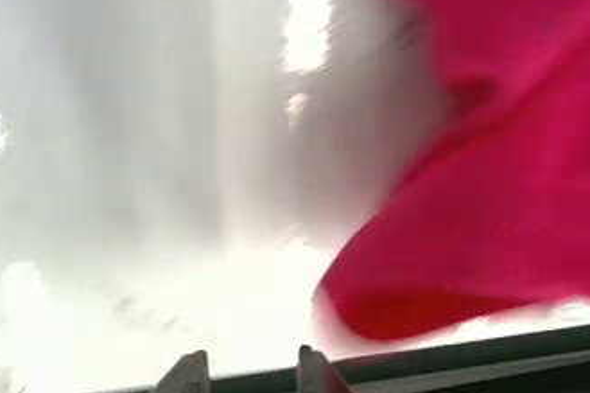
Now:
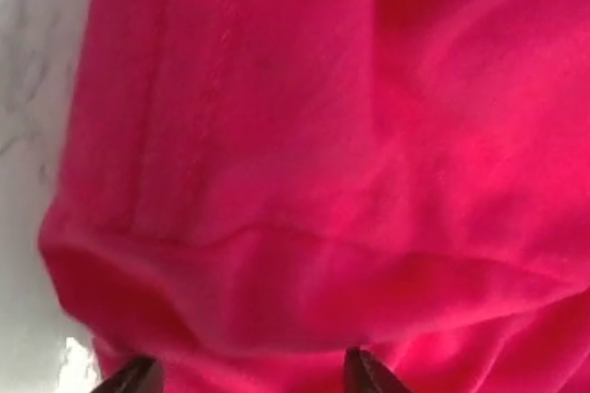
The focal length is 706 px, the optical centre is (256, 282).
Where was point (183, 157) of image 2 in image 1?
moved
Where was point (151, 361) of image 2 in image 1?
on the gripper
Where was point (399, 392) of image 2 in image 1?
on the gripper
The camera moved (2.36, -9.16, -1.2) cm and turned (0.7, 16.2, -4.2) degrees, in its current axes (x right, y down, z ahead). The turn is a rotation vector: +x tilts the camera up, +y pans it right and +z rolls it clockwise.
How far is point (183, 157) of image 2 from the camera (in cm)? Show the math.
Match in image 1: it moved, so can't triangulate
Depth by eye ≈ 11.5 cm
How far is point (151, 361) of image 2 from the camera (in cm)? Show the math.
Match in image 1: it moves with the camera, so can't triangulate
Depth by eye ≈ 13.9 cm
